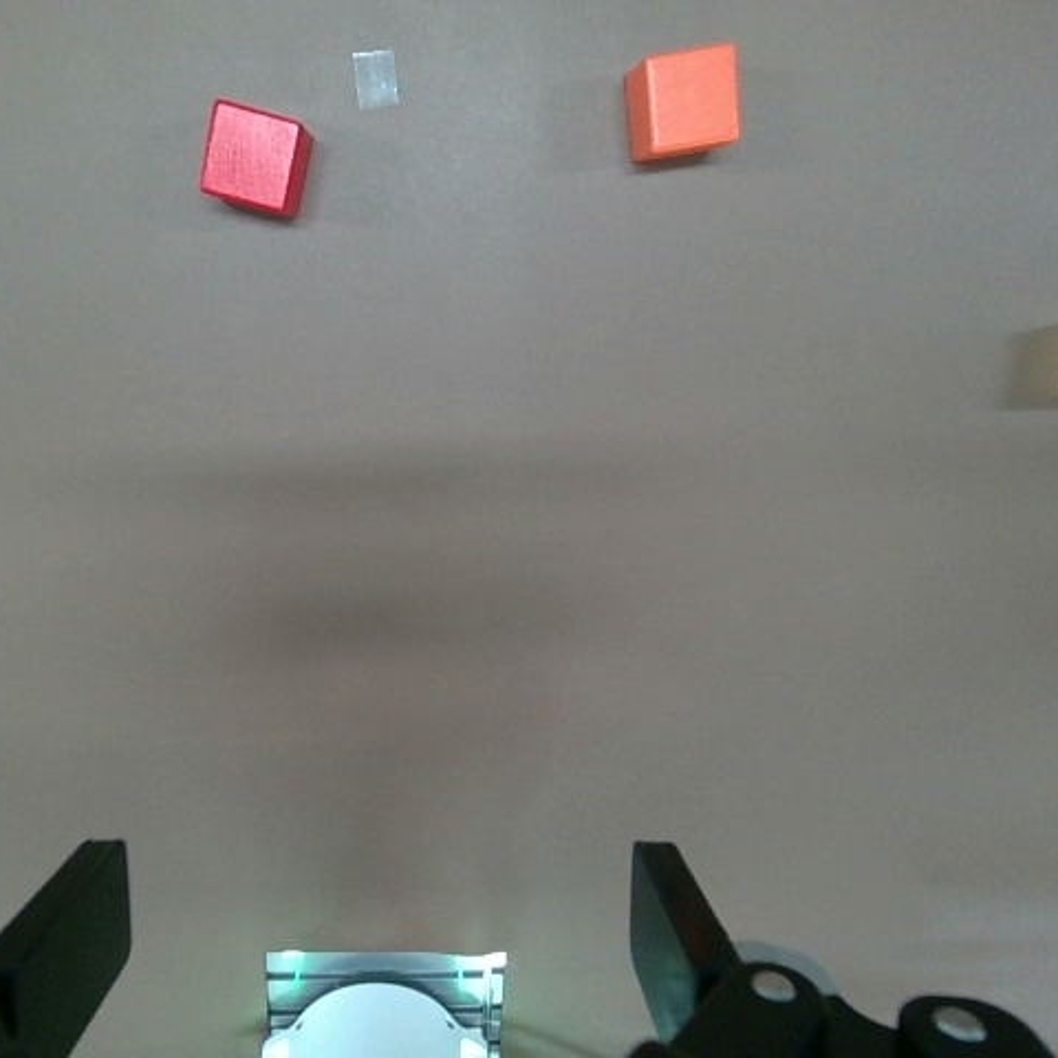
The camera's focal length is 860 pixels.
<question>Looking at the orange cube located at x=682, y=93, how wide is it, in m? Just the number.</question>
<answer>0.058</answer>
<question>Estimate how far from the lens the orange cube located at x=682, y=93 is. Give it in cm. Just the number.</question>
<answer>46.5</answer>
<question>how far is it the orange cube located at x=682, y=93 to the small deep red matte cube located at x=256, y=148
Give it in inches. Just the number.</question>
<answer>9.3</answer>
